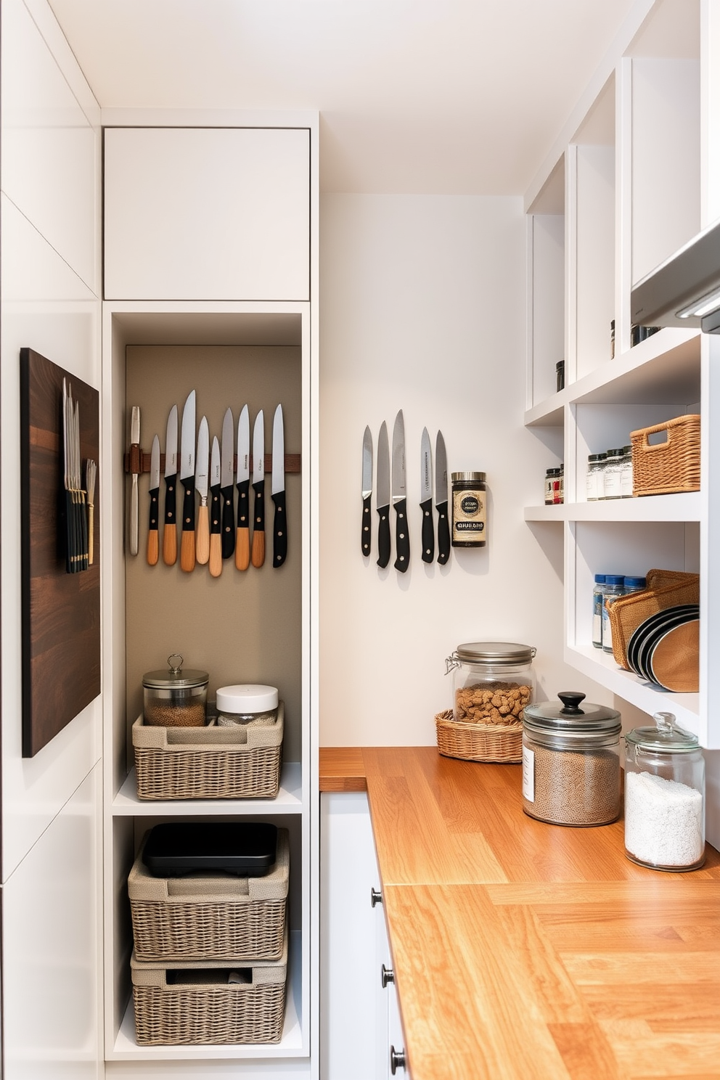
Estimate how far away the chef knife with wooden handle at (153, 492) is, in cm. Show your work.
Opposite edges: (154, 436), (152, 565)
True size ≈ 35.7 cm
Apparent size = sqrt((154 - 152)^2 + (565 - 436)^2) = 129 px
Focal length ≈ 840 px
Distance from the camera = focal length * true size / apparent size = 840 * 35.7 / 129 = 232.5 cm
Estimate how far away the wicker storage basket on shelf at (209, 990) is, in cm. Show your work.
Opposite edges: (132, 990), (286, 990)
True size ≈ 36.7 cm
Apparent size = 286 - 132 = 154 px
Distance from the camera = focal length * true size / apparent size = 840 * 36.7 / 154 = 200.2 cm
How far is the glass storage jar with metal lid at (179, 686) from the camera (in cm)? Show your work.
Opposite edges: (176, 653), (176, 726)
True size ≈ 18.5 cm
Apparent size = 726 - 653 = 73 px
Distance from the camera = focal length * true size / apparent size = 840 * 18.5 / 73 = 212.9 cm
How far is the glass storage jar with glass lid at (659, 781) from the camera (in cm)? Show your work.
Opposite edges: (664, 712), (664, 870)
True size ≈ 29.6 cm
Apparent size = 870 - 712 = 158 px
Distance from the camera = focal length * true size / apparent size = 840 * 29.6 / 158 = 157.4 cm
